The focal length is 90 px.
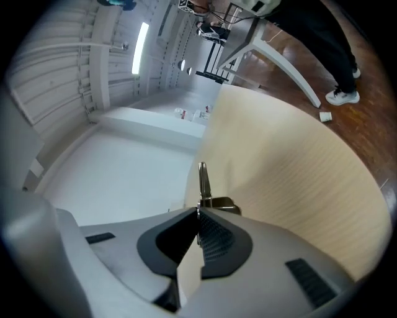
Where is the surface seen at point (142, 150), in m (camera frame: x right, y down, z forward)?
(-0.729, -0.092, 1.110)

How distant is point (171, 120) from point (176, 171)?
0.83m

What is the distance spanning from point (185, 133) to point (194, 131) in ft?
0.59

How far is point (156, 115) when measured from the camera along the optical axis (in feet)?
4.49

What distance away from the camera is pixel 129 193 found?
72.8 centimetres

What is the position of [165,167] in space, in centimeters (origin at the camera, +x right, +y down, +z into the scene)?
(-38.0, 11.3, 105.6)

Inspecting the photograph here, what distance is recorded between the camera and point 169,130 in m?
1.21

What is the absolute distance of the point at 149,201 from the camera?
75.0 cm

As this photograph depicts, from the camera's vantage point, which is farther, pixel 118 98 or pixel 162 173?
pixel 118 98

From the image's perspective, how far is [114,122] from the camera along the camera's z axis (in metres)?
1.09

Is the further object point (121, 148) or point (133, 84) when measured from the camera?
point (133, 84)

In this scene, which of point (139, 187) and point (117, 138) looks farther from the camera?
point (117, 138)

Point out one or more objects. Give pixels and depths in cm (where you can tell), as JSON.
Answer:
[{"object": "beige tabletop", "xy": [297, 186]}, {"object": "white wall", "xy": [124, 174], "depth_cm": 82.8}]

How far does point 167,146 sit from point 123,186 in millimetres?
747

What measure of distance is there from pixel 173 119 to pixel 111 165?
3.561ft

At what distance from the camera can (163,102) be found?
2326mm

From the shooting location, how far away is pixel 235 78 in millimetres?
1959

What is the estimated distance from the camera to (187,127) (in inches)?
54.21
